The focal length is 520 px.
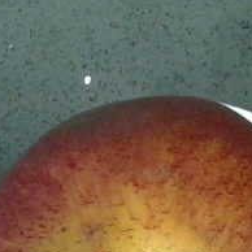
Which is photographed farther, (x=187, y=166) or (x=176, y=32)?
(x=176, y=32)

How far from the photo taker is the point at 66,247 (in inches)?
3.02

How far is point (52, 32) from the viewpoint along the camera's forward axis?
0.997 feet

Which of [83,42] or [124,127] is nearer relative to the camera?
[124,127]

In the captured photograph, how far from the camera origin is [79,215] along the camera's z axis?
3.07 inches

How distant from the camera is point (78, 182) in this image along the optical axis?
0.08 meters

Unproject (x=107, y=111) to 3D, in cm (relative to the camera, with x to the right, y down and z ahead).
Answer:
(-0.3, -0.3, 9.4)

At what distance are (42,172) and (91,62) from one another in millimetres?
210

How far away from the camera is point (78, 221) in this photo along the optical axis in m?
0.08

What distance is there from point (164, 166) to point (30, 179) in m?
0.02

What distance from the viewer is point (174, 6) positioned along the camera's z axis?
0.30 m

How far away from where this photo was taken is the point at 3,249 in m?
0.08

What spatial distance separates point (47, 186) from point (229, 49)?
0.22 metres

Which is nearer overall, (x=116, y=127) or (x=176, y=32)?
(x=116, y=127)

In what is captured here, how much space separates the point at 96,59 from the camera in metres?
0.29

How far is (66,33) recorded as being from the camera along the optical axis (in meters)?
0.30

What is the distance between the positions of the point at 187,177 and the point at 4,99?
22.0 centimetres

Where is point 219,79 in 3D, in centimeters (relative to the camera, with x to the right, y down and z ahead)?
(4.9, -2.4, 27.7)

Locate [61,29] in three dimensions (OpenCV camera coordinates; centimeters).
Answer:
(-3.7, -5.5, 30.4)

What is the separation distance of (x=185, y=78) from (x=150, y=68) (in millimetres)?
20

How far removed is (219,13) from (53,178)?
235mm
